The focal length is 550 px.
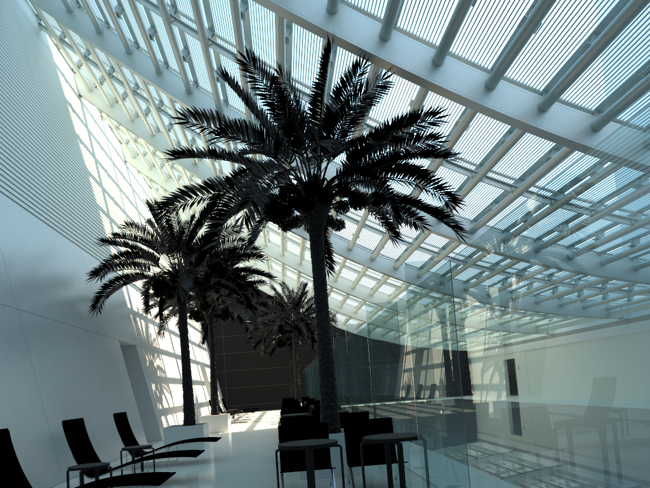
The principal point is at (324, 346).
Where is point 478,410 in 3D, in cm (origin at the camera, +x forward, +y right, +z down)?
(536, 149, 61)

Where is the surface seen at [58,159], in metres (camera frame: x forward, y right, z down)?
(15.62, -7.53, -5.28)

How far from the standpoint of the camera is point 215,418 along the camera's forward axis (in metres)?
20.0

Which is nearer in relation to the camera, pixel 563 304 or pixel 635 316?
pixel 635 316

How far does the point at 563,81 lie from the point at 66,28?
589 inches

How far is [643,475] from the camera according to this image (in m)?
2.94

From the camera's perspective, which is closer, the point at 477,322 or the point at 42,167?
the point at 477,322

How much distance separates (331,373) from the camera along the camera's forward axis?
9.09m

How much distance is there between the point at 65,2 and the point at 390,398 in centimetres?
1387

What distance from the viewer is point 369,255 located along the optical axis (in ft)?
69.7

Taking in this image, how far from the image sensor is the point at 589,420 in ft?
11.2

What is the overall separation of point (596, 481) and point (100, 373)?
41.8ft

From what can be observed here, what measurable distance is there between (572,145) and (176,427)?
10.6 metres

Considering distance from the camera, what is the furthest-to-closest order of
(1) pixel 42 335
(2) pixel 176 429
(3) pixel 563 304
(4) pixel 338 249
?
(4) pixel 338 249 > (2) pixel 176 429 > (1) pixel 42 335 > (3) pixel 563 304

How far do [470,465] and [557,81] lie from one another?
22.3ft

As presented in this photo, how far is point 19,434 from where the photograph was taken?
8.90 meters

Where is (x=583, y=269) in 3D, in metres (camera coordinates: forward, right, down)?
(3.38, 1.58, -0.48)

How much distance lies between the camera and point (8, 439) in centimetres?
686

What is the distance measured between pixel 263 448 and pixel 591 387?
35.5 ft

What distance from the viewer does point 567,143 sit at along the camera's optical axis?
933cm

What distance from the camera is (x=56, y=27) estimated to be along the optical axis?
18010 mm

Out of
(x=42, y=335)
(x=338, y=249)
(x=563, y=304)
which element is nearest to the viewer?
(x=563, y=304)

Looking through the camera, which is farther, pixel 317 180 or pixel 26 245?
pixel 26 245
